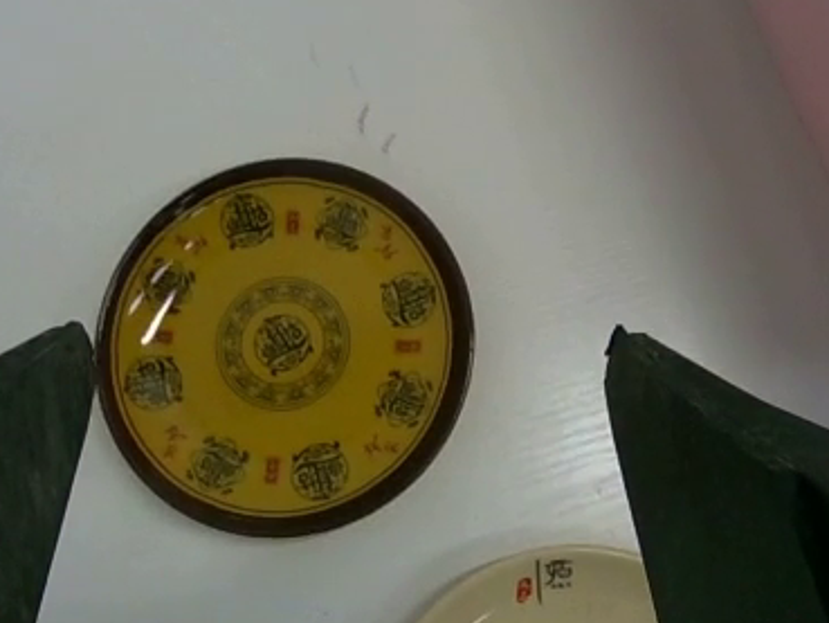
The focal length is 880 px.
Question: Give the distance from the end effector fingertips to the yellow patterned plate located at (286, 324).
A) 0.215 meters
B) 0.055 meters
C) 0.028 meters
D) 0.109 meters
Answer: A) 0.215 meters

